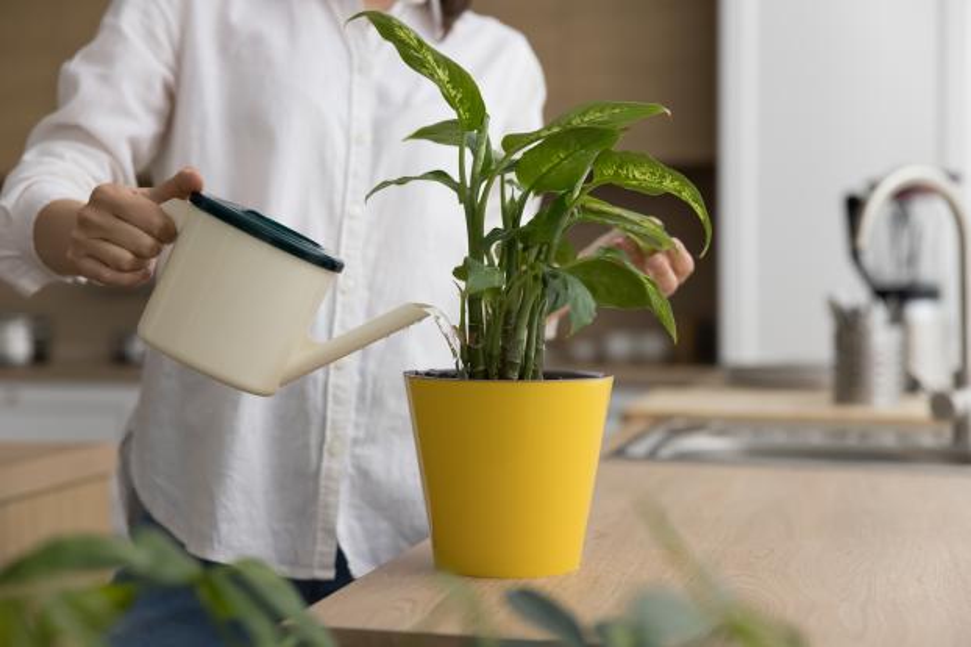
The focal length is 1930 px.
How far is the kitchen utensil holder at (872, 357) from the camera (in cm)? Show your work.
Edges: (869, 311), (869, 406)
Actual size ≈ 18.6 cm
Apparent size = 406 − 311 = 95 px
Depth = focal length × actual size / apparent size = 1930 × 18.6 / 95 = 377.9 cm
